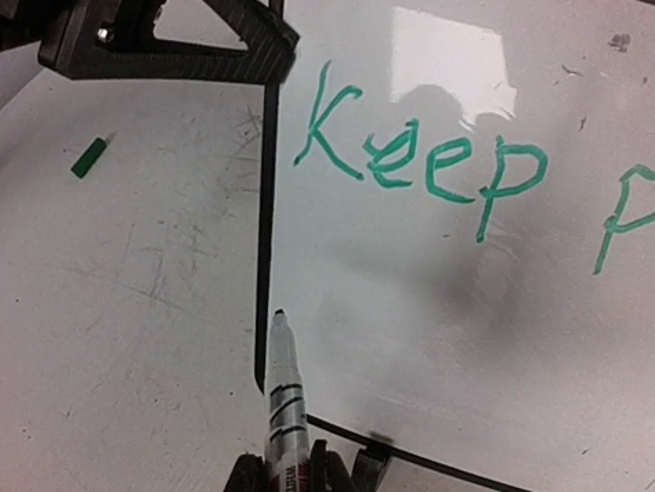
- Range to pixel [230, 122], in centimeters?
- approx. 38.1 centimeters
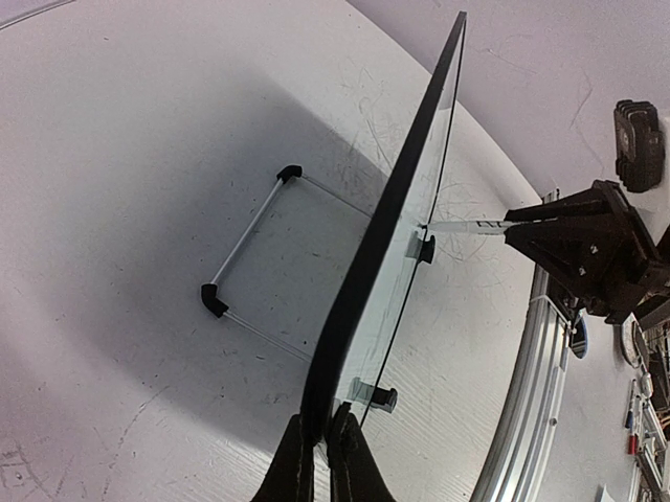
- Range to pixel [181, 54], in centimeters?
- approx. 33.1 centimeters
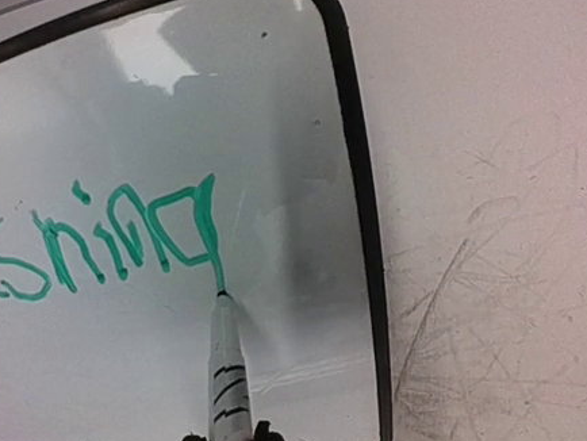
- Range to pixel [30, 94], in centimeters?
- approx. 11.0 centimeters
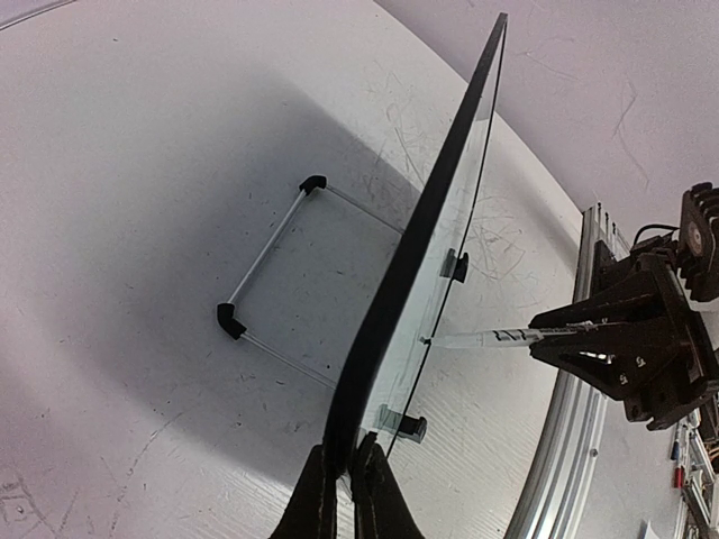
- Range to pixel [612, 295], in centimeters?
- approx. 17.9 centimeters
